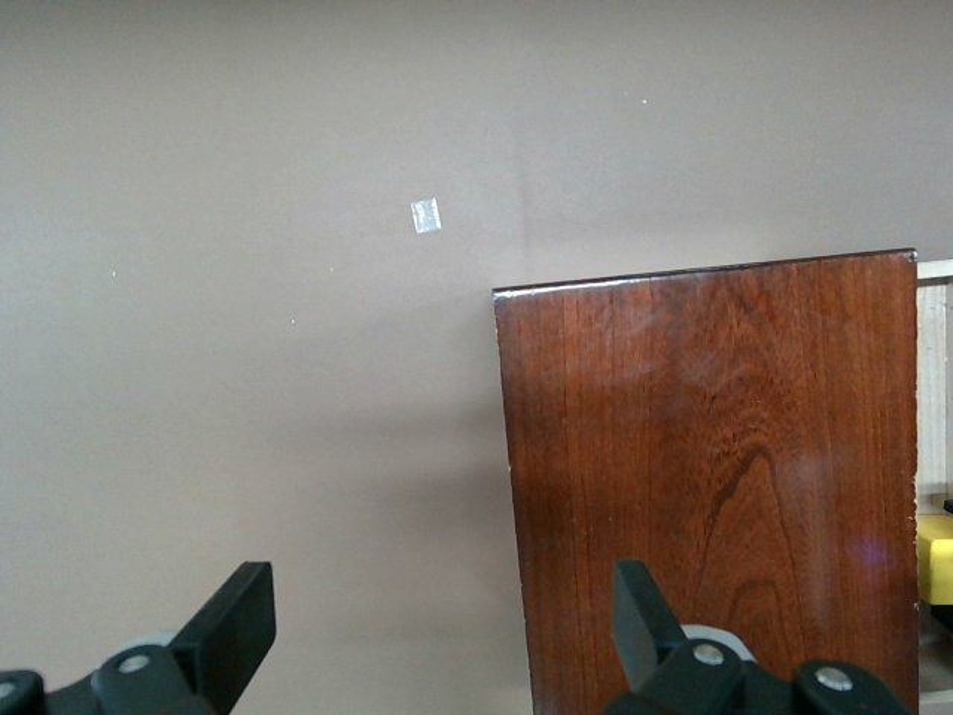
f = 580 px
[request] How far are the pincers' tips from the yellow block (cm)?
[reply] 43.1
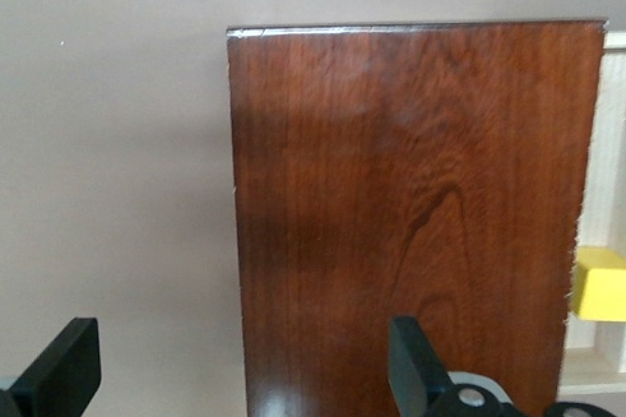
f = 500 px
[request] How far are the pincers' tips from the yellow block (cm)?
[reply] 42.1
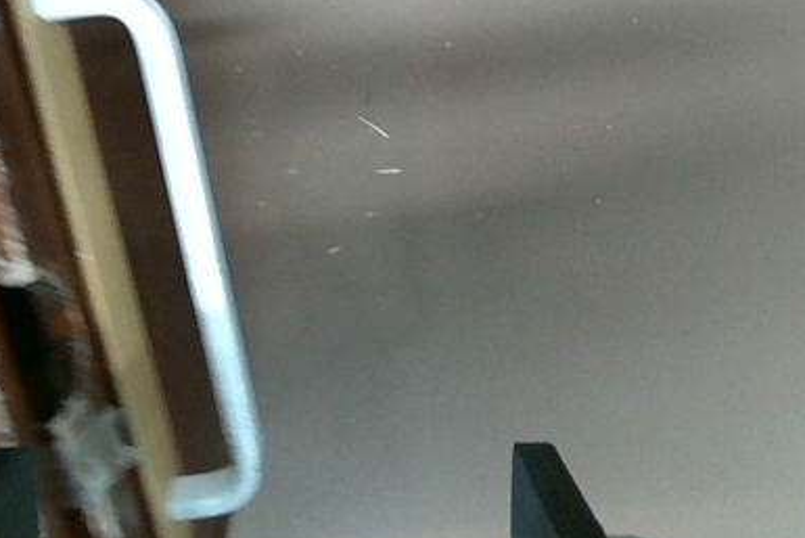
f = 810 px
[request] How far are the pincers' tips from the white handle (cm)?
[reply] 8.5
